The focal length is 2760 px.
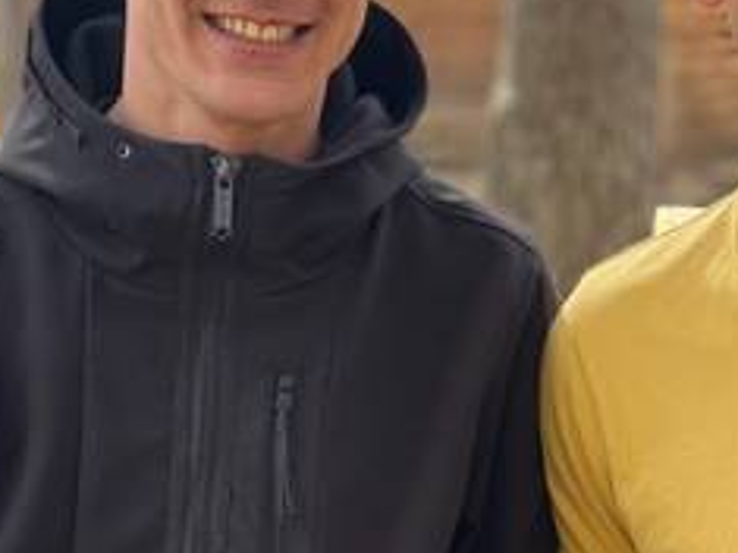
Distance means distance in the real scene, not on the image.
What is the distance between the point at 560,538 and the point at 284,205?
481 millimetres

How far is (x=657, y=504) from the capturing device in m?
2.82

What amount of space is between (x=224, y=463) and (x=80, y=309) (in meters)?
0.22

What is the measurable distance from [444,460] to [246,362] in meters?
0.23

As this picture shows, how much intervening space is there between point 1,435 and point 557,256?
5.11 metres

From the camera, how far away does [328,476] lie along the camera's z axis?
9.07 ft

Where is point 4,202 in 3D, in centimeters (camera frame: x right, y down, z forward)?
(-37, -8, 287)

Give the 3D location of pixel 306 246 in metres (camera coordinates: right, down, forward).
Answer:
(-0.06, -0.03, 2.82)

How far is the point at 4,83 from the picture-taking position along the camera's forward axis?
76.3ft

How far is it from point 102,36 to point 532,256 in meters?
0.55

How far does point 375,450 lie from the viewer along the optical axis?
280 cm

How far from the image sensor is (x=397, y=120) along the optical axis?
9.89 ft

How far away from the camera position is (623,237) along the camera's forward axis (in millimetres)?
7819

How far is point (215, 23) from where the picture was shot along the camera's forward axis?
9.37 feet

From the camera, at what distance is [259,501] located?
2743 millimetres

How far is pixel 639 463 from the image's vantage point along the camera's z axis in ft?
9.31

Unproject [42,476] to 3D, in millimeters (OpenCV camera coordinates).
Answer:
(-316, 194, 2749)

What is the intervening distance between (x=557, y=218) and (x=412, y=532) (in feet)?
16.9
